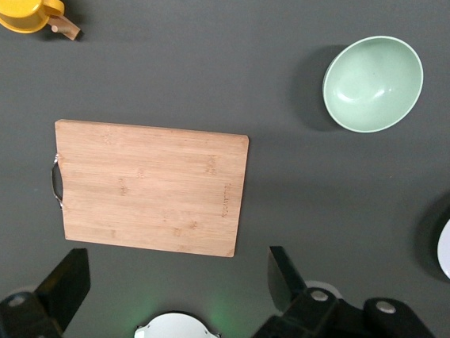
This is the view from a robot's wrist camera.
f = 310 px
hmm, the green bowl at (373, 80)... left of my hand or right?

right

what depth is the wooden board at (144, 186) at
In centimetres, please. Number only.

54.7

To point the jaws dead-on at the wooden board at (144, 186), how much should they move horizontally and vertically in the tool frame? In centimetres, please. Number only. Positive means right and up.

-8.7, -3.5

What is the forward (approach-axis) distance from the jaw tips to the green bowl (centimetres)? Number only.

31.4

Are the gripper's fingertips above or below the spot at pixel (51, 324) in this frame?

above

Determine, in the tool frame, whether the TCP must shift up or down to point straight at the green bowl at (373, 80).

up

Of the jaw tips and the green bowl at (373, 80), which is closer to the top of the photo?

the green bowl at (373, 80)

